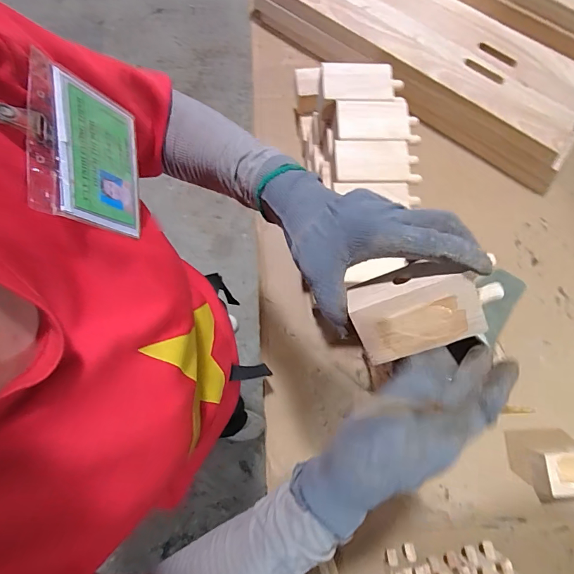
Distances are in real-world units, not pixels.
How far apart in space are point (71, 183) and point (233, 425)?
1088 mm

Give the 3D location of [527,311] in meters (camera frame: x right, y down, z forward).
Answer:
(0.361, 0.036, 0.593)

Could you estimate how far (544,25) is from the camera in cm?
60.3

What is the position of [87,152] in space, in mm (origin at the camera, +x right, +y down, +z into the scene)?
(-128, -86, 254)

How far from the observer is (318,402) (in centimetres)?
56.5

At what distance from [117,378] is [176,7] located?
6.346ft

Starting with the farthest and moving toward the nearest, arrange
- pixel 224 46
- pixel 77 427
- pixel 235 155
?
pixel 224 46 → pixel 235 155 → pixel 77 427

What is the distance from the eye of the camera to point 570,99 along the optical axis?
1.979ft

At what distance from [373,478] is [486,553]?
1.338 feet

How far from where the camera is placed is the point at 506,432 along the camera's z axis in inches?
22.36

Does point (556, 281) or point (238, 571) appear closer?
point (238, 571)

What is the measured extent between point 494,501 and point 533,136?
525 millimetres

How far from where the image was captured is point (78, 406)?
0.234 m

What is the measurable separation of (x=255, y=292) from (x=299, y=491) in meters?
1.164

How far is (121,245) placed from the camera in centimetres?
26.9

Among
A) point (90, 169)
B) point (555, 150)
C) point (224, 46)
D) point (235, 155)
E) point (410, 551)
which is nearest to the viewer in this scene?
point (90, 169)

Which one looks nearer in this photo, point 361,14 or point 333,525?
point 333,525

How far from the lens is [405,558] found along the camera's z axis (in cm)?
50.6

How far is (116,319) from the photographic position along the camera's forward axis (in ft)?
0.868

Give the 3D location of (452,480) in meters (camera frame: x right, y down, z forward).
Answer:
(0.229, 0.267, 0.544)

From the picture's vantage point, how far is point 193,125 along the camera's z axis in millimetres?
346

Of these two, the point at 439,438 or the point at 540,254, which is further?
the point at 540,254

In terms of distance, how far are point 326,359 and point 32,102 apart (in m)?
0.460
